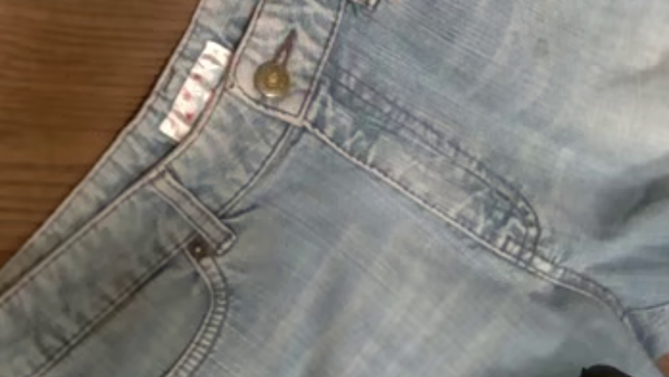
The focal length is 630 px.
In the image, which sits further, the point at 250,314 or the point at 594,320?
the point at 594,320

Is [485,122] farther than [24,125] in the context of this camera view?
Yes

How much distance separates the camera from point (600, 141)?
34.2 centimetres

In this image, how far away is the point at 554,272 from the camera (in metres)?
0.348

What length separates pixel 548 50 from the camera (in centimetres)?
33.1

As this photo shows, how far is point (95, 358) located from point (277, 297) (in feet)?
0.325

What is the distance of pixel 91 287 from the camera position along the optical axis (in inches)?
12.16

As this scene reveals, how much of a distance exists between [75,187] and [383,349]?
0.592 feet

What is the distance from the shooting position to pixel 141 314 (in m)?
0.315

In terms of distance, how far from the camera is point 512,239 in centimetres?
34.2

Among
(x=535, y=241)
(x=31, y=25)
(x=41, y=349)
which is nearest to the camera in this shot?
(x=31, y=25)

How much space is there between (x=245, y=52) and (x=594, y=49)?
7.16 inches

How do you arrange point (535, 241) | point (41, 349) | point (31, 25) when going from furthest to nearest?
point (535, 241) > point (41, 349) > point (31, 25)

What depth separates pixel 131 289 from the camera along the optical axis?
31.2 cm

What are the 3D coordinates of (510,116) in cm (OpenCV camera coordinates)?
(9.0, -3.8, 33.2)

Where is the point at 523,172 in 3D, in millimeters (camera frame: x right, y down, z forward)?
(98, -9, 338)

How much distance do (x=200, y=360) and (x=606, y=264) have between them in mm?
223

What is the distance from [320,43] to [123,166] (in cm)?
11.6

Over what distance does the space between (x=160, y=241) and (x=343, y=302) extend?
10.0 cm

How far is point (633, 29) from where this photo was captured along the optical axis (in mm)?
337

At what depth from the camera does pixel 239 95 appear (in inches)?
12.11

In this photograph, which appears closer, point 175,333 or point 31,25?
point 31,25

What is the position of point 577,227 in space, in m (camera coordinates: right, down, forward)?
(0.129, 0.021, 0.347)
